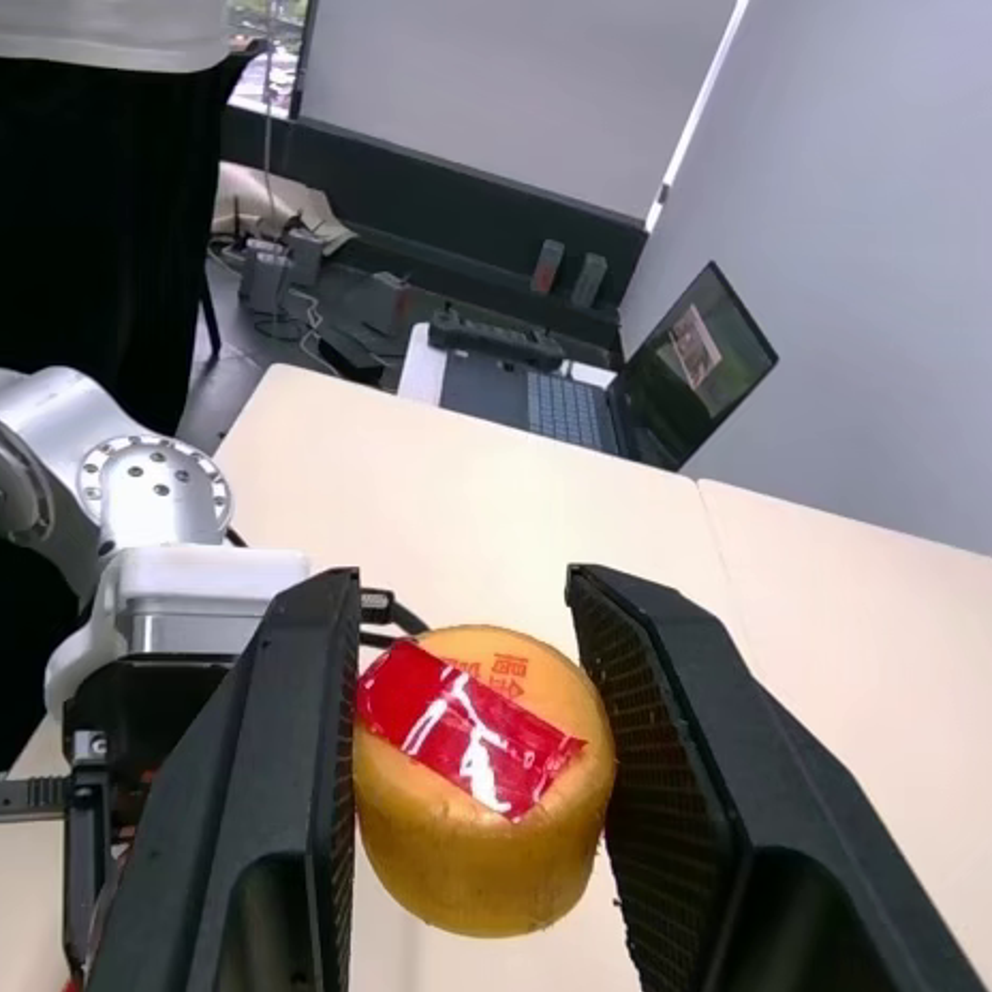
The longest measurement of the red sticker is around 0.021 metres.
